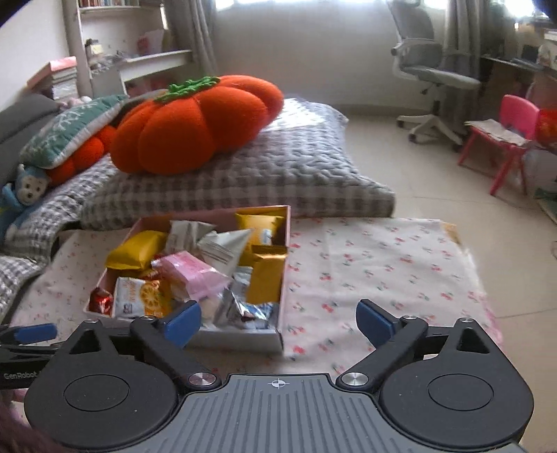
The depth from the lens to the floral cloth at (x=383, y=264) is 32 cm.
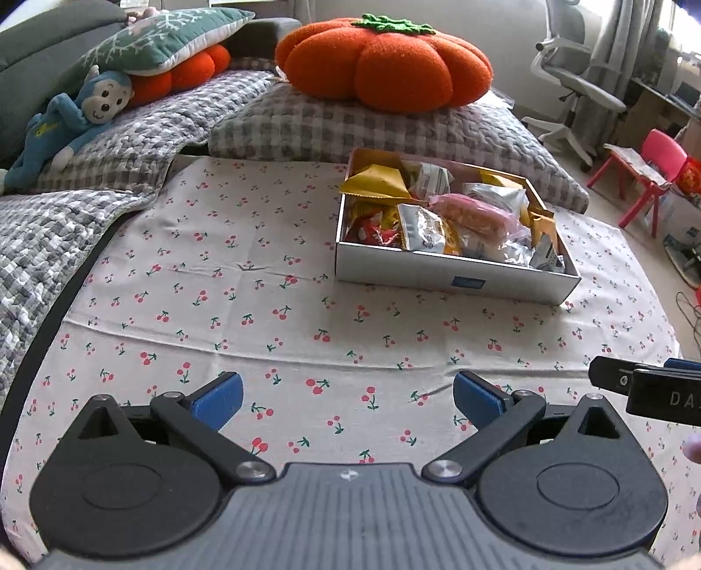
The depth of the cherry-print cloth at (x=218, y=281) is 30 cm.
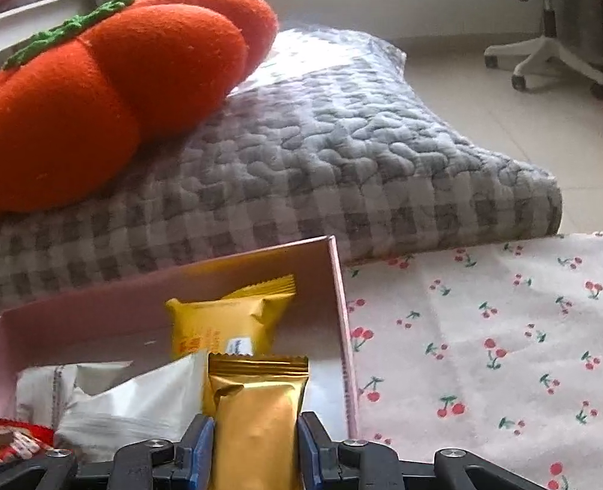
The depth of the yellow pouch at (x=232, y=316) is 22 cm.
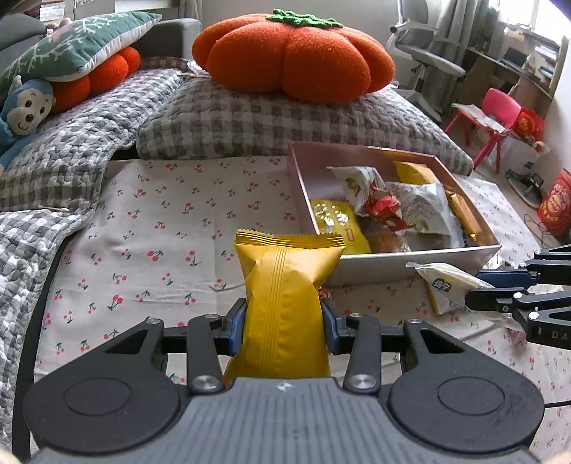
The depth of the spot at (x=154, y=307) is 22 cm.
